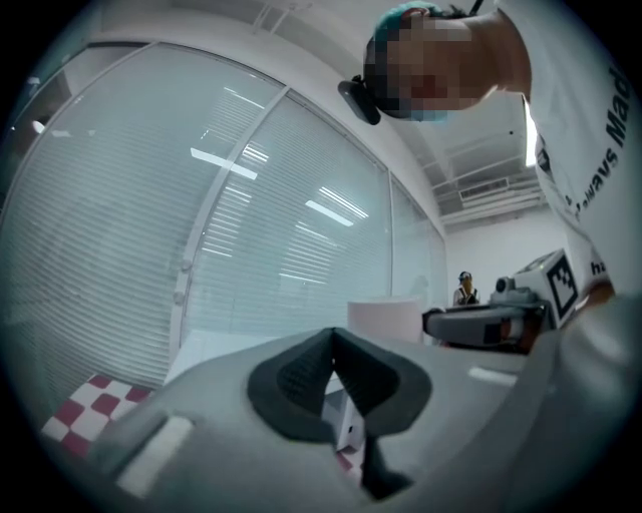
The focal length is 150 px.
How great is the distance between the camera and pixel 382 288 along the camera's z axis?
1.070 metres

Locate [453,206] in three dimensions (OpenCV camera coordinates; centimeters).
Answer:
(302.5, -114.7, 276.2)

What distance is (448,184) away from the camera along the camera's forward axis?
2.561 m

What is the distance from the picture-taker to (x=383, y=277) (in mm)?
1093

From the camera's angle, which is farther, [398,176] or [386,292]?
[398,176]

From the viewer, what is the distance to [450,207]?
280.8 cm

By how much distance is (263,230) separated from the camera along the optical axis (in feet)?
1.955

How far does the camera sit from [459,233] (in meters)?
2.765

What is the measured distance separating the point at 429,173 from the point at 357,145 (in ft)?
8.279

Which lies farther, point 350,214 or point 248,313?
point 350,214

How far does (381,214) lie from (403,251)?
44.9 centimetres

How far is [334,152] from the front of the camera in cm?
94.6

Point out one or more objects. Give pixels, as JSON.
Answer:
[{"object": "cup", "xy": [386, 319]}]

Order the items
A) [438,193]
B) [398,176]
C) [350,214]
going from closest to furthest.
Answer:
[350,214] → [398,176] → [438,193]

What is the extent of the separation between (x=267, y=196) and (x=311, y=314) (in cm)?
57.5

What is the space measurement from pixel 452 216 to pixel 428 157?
1.387 m

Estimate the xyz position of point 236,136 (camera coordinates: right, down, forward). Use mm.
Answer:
(-406, -562, 541)

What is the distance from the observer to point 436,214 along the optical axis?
2.628 m
